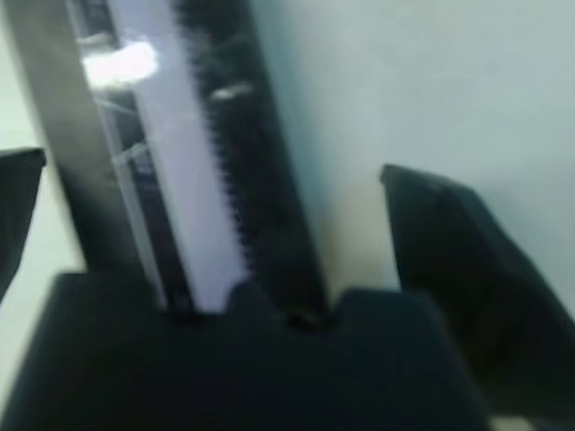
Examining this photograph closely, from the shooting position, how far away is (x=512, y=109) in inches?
4.95

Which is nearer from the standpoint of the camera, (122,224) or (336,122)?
(122,224)

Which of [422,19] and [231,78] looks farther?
[422,19]

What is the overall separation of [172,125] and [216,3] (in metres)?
0.03

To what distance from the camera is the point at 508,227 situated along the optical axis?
128 mm

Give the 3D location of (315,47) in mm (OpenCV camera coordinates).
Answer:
(8, -47, 122)

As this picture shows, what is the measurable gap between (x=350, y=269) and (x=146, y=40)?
0.266 ft

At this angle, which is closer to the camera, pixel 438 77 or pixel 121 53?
pixel 121 53

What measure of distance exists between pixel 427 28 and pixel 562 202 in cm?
5.8

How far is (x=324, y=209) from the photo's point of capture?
0.13 m

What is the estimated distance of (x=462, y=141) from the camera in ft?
0.41

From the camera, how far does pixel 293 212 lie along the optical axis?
0.331ft

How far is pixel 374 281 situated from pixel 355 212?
0.79 inches

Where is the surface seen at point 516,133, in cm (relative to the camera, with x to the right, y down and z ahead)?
(6.0, -2.2, 12.6)

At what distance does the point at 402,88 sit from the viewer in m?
0.12

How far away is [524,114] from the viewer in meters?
0.13

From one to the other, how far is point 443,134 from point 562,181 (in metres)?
0.03

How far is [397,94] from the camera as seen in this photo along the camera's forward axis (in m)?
0.12

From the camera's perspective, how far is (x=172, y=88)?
0.10 meters

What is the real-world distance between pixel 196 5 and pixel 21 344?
0.11 meters

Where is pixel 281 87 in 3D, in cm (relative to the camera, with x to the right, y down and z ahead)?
(-0.2, -3.6, 12.2)
